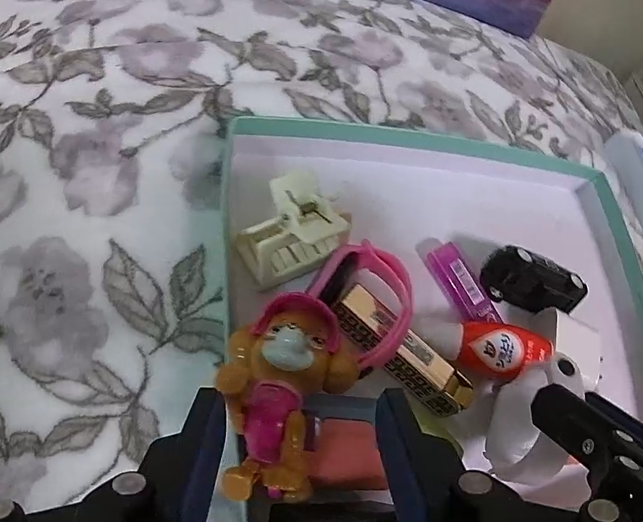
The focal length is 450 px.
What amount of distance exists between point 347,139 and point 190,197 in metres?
0.096

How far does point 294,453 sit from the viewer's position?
134 millimetres

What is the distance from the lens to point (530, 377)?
0.569 feet

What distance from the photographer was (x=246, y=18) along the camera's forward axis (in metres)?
0.307

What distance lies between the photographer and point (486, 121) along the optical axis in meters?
0.330

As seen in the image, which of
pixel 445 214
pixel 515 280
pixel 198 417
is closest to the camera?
pixel 198 417

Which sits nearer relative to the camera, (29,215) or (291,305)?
(291,305)

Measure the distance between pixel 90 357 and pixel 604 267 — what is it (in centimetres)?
35.6

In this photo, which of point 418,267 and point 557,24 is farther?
point 557,24

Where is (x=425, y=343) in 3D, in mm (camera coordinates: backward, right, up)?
(-207, 50, -39)

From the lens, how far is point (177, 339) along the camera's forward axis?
199 mm

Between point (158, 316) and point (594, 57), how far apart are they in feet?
2.203

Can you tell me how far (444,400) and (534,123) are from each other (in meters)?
0.269

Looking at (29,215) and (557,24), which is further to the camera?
(557,24)

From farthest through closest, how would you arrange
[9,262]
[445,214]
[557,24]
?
[557,24] → [445,214] → [9,262]

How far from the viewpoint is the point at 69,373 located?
0.580 ft

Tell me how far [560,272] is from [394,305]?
105mm

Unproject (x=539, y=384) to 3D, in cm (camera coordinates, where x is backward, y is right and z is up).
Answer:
(-16.8, 9.4, -5.1)

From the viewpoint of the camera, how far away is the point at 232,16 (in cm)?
30.5

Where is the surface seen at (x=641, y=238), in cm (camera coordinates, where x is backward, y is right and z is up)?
(-34.5, 30.7, 2.6)

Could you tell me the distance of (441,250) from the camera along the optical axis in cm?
24.7

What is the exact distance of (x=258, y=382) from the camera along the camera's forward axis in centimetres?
14.9
